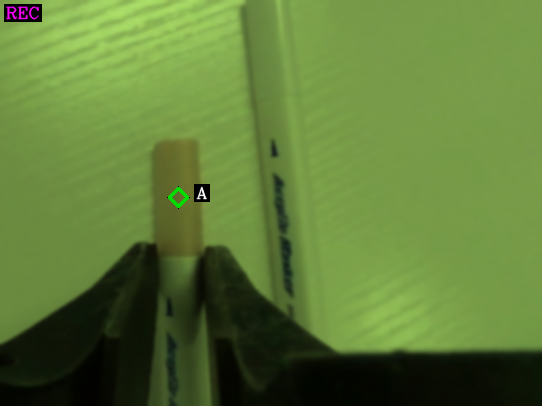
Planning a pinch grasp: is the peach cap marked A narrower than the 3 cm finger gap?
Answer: Yes.
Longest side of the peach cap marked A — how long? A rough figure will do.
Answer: It measures roughly 3 cm.
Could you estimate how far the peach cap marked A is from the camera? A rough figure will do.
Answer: Close to 15 cm.
